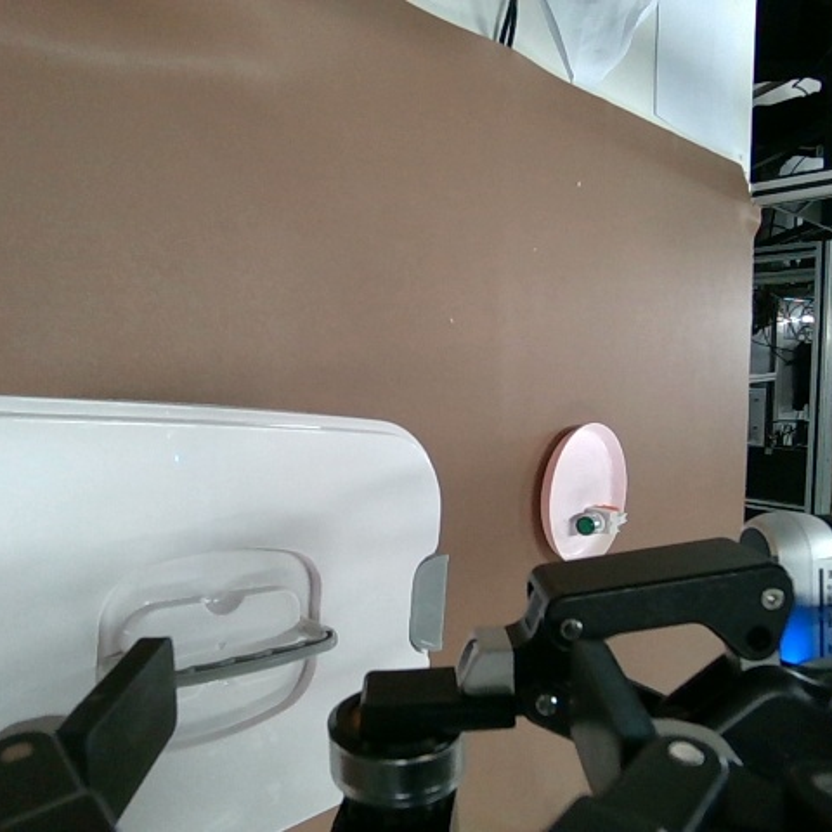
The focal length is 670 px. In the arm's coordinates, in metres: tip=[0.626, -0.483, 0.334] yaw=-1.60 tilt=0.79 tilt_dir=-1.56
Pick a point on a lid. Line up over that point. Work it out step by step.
Lid: at (63, 539)
Going straight down, the gripper lands at: (93, 551)
Offset right in the picture ≈ -0.012 m
Offset up in the picture ≈ 0.008 m
Picture right, in the arm's axes = (cos(yaw), sin(yaw)) = (cos(-1.60), sin(-1.60)) = (-0.029, -1.000)
Picture up, in the arm's axes = (-sin(yaw), cos(yaw)) = (1.000, -0.029)
Move = offset right · picture right + offset up · picture up = -0.012 · (-0.029, -1.000) + 0.008 · (1.000, -0.029) = (0.008, 0.012) m
Target = tip + move = (0.626, -0.483) + (0.008, 0.012) = (0.634, -0.471) m
Distance to move = √(0.008² + 0.012²) = 0.014 m
Already lined up (within 0.02 m)? 0.014 < 0.02, so yes
